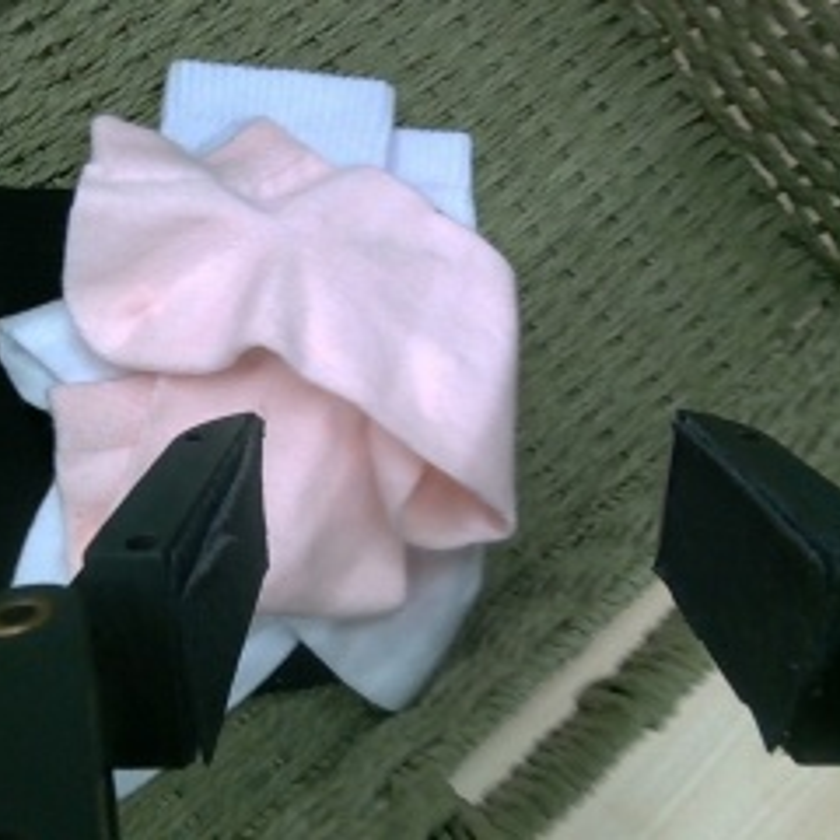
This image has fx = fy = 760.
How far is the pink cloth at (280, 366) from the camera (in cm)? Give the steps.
Actual size ≈ 10.4 cm
Opposite edges: (110, 363), (513, 372)
Size in pixels = √((513 - 110)² + (372 - 363)²) = 403 px
Distance = focal length · actual size / size in pixels = 760 · 10.4 / 403 = 19.6 cm
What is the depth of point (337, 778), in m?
0.190
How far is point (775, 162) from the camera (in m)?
0.270
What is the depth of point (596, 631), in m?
0.167
